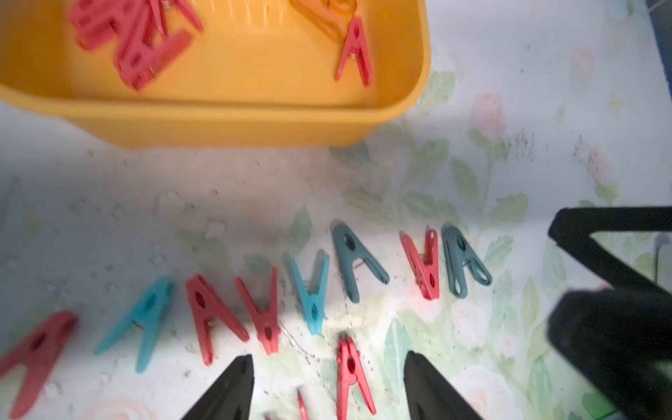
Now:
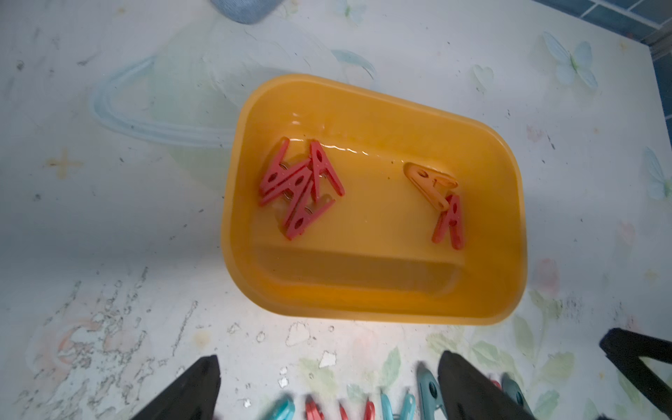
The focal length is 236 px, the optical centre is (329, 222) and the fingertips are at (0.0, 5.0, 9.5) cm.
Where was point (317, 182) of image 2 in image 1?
[156, 9]
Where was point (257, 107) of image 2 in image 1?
out of view
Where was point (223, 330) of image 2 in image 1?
[63, 209]
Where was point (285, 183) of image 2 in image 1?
[108, 9]
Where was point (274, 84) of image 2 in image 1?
out of view
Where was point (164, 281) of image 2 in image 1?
out of view
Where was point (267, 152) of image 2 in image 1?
out of view
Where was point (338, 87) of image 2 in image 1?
out of view
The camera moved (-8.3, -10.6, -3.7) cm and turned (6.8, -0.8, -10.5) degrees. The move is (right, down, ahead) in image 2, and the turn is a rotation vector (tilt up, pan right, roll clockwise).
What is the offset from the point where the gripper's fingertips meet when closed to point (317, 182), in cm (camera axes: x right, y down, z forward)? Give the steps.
Match in image 1: (156, 9)
Lens distortion: small
With the camera's turn undone = (156, 9) rotated by (-6.8, 0.8, 10.5) degrees = (212, 33)
Disparity in y = 33 - 182 = -149 px
Pixels from centre = 33 - 222 = -189 px
Depth = (focal length × move down - pixels from centre × move ahead) / disparity = (236 × (-10.6) - (-189) × (-3.7)) / (-149) = (-2501.6 - 699.3) / (-149) = -3200.9 / (-149) = 21.5 cm
Right of the camera ≈ -1.1 cm
Down from the camera ≈ -3.4 cm
Offset = (right, down, depth) - fingertips = (-1.1, -3.4, 21.5) - (0.0, 5.0, 9.5) = (-1.1, -8.4, 12.0) cm
Would closing now pinch that exact spot? no
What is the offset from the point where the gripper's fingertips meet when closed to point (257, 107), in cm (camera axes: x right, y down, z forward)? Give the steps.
Match in image 1: out of view, so can't triangulate
Estimated depth ≈ 17.1 cm
Right of the camera ≈ -5.2 cm
Down from the camera ≈ -7.9 cm
Offset = (right, down, depth) - fingertips = (-5.2, -7.9, 17.1) - (0.0, 5.0, 9.5) = (-5.2, -12.9, 7.6) cm
Would closing now pinch that exact spot? no
